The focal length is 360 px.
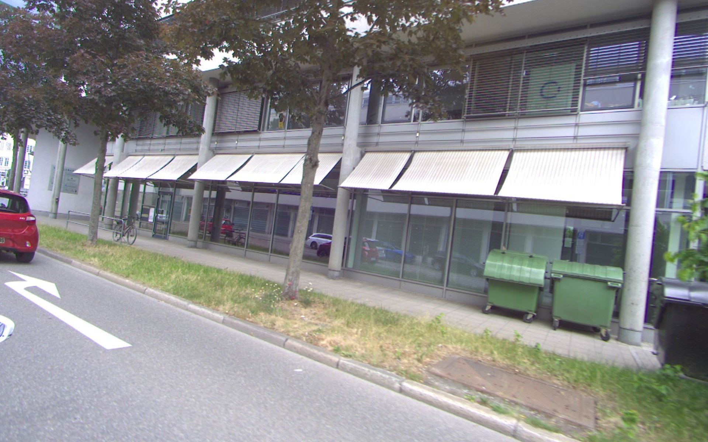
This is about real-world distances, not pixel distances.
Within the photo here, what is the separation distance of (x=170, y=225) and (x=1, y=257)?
9329mm

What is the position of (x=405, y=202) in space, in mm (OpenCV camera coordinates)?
(1555, -853, 11481)

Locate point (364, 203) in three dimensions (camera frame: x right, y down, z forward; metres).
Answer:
(0.29, -0.87, 12.23)

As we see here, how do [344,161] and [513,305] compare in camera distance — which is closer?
[513,305]

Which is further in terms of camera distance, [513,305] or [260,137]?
[260,137]

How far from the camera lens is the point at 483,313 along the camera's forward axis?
28.4 feet

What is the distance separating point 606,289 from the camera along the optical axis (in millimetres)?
7345

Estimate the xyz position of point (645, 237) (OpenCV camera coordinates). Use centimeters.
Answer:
(581, 13, 729)

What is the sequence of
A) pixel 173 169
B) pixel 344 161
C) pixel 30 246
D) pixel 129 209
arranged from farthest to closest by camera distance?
pixel 129 209 > pixel 173 169 > pixel 344 161 > pixel 30 246

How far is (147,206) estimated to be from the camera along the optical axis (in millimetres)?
18640

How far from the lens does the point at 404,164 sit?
1048 centimetres

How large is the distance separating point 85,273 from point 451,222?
9.08m

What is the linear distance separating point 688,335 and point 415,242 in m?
6.57

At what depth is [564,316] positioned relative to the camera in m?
7.72

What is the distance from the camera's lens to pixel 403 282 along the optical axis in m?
10.8

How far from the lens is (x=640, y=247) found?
733 cm

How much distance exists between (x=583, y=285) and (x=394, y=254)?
530 centimetres

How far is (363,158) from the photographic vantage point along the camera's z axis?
11785 mm

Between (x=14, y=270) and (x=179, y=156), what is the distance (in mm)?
11023

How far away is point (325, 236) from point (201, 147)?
11.9 metres

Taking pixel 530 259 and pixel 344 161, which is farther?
pixel 344 161

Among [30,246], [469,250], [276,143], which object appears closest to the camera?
[30,246]

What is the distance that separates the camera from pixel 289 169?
12.5m
